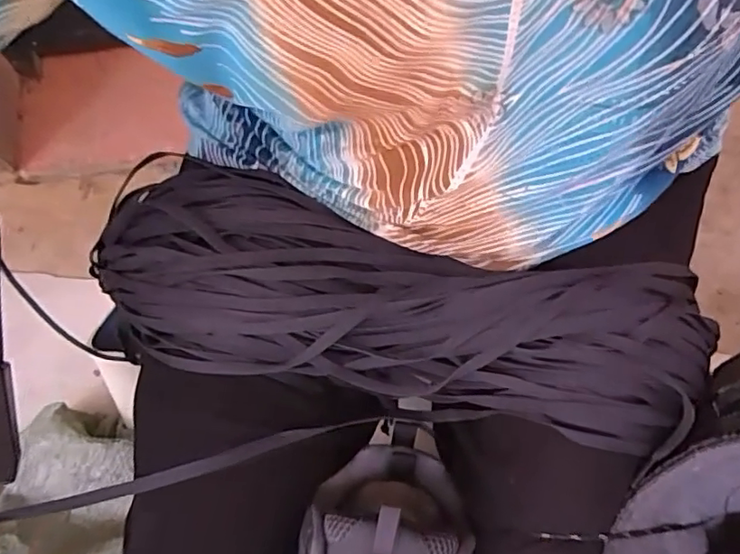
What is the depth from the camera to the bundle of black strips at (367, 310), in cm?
34.1
